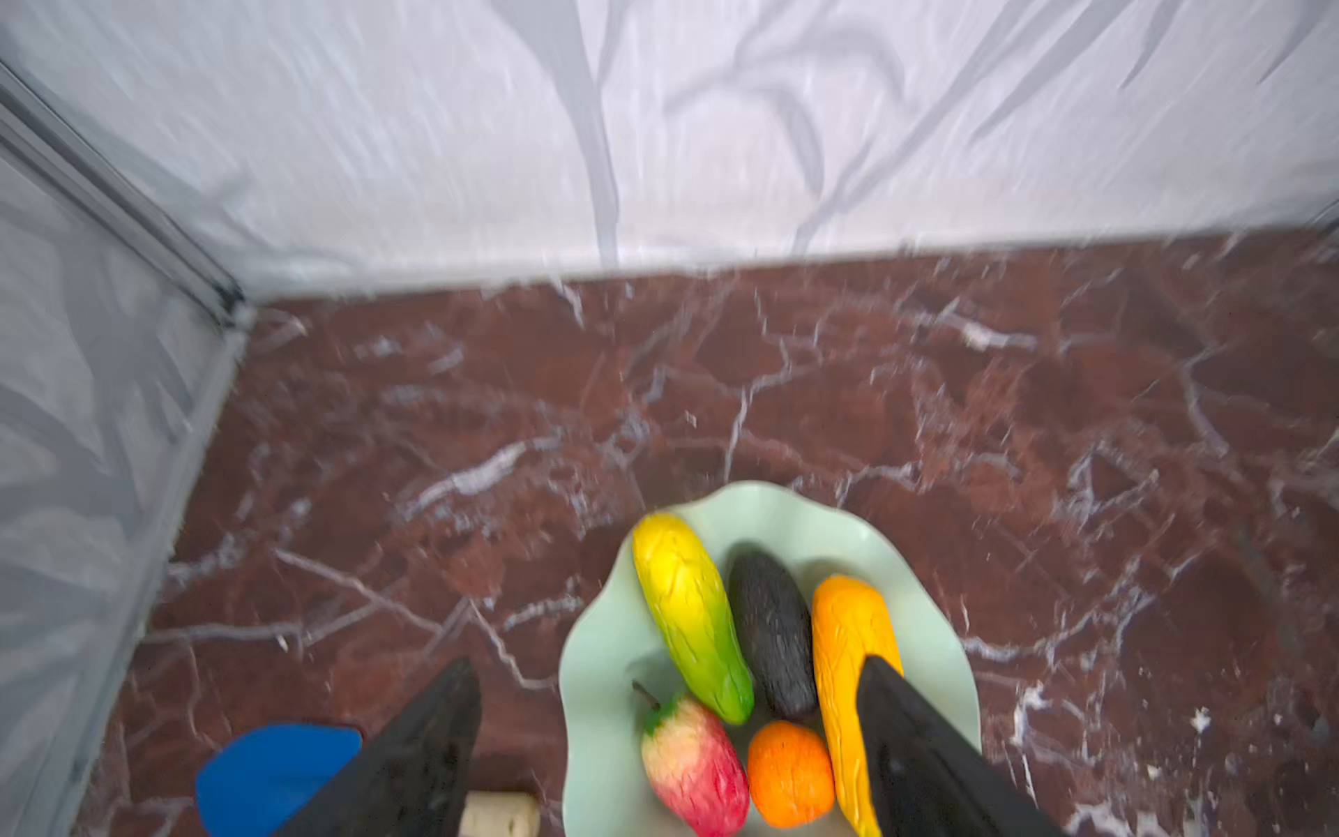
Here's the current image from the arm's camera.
The vertical direction in the picture that takes the red fruit located at [694, 771] to the avocado is up.
The vertical direction in the picture that takes the small orange located at [792, 789] to the avocado is up.
